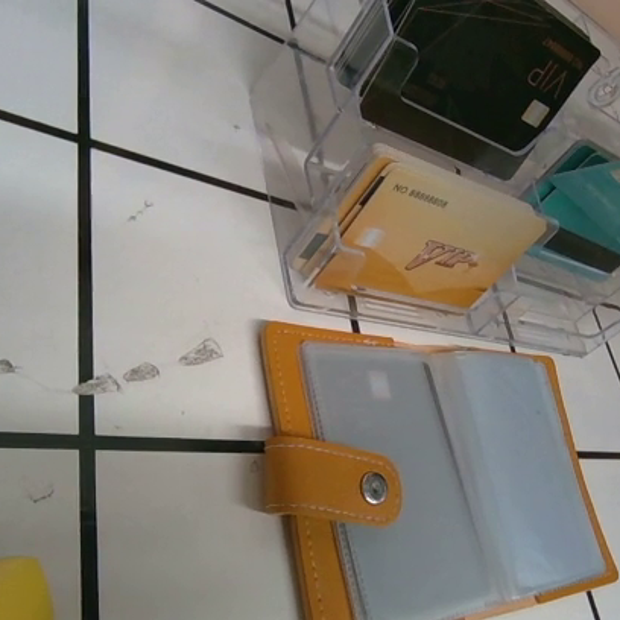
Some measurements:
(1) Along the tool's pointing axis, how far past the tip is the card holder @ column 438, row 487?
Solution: In the pointing direction, the distance still to close between the jaws and the card holder @ column 438, row 487 is 9.8 centimetres.
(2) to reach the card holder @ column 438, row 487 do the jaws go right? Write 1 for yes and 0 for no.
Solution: 1
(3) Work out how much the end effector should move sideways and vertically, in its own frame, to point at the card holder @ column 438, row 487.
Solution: The in-plane displacement from the gripper axis to the card holder @ column 438, row 487 amounts to 3.3 centimetres right and 5.6 centimetres down.
